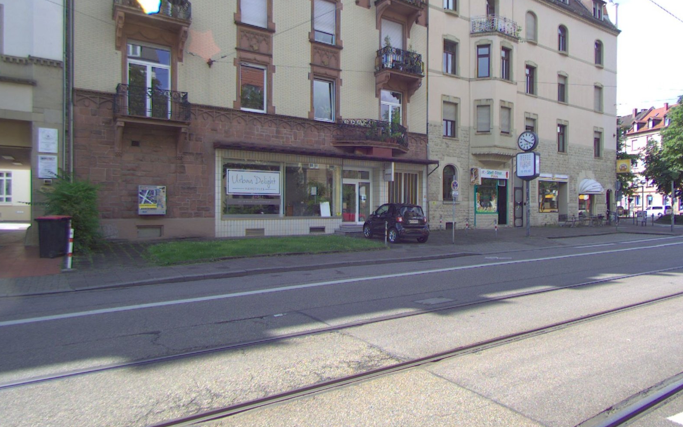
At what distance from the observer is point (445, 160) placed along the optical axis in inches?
944

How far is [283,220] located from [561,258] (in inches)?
434

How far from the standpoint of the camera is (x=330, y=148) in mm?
18805

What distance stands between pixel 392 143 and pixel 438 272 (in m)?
12.1

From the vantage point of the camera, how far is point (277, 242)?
517 inches

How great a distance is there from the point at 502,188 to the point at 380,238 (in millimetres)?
13197

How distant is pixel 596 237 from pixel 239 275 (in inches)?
760

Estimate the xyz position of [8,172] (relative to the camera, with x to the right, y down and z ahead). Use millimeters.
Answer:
(-25713, -3057, 33177)

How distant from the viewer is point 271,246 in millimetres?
12551

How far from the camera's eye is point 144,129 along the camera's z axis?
1565 centimetres

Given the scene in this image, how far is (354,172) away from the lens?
923 inches

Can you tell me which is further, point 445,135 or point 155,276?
point 445,135

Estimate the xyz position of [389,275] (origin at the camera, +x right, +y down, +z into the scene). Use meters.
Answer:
(1.01, 1.26, 9.02)

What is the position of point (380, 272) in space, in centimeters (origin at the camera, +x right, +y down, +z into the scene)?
(89, 127, 965)

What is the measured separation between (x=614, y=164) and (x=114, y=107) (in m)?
35.9

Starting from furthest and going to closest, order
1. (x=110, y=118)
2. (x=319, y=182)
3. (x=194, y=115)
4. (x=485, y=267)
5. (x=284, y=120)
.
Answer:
1. (x=319, y=182)
2. (x=284, y=120)
3. (x=194, y=115)
4. (x=110, y=118)
5. (x=485, y=267)

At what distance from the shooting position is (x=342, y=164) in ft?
68.8

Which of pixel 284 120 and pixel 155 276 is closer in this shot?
pixel 155 276

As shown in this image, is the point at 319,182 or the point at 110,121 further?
the point at 319,182

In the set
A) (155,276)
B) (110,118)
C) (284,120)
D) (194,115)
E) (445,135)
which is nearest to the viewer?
(155,276)

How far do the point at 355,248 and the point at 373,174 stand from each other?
8.51 m

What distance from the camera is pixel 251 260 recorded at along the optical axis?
11.0m

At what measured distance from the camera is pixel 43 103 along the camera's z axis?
1379 centimetres
